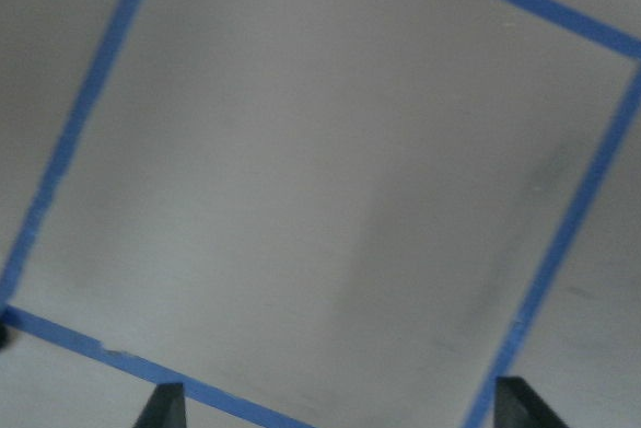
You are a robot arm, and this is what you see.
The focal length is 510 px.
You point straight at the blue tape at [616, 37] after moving 0.14 m right and 0.13 m up.
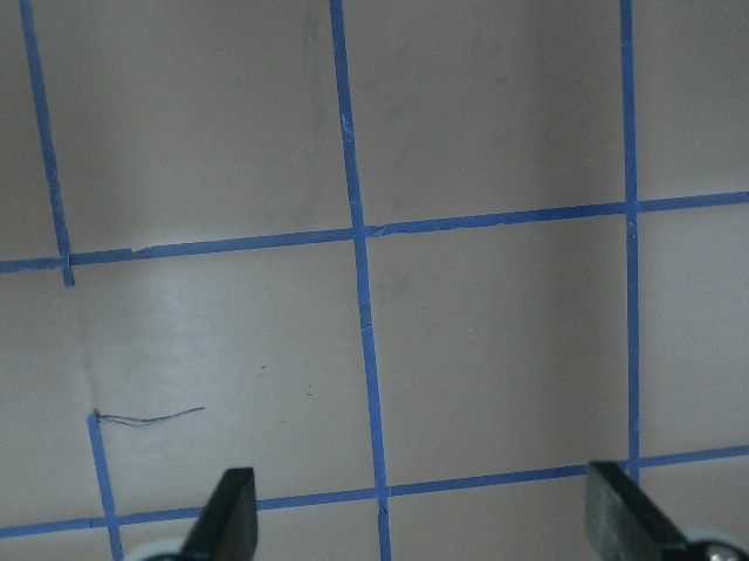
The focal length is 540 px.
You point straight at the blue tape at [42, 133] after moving 0.29 m left and 0.15 m up.
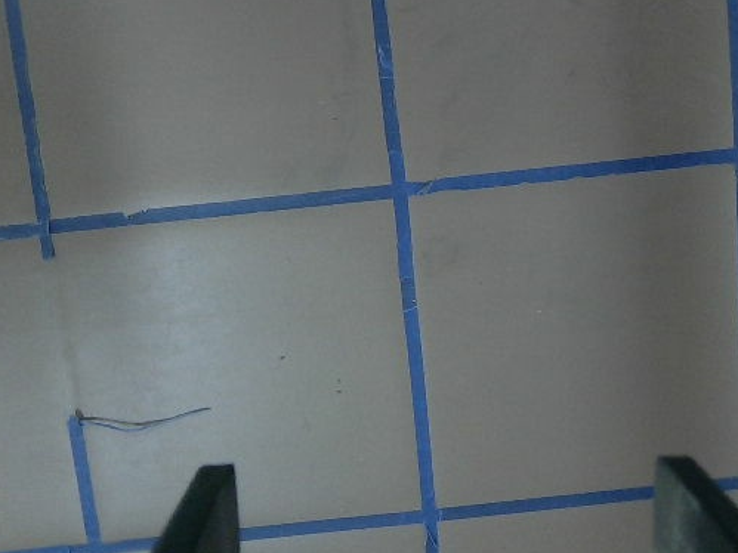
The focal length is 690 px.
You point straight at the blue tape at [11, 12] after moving 0.27 m left and 0.17 m up.
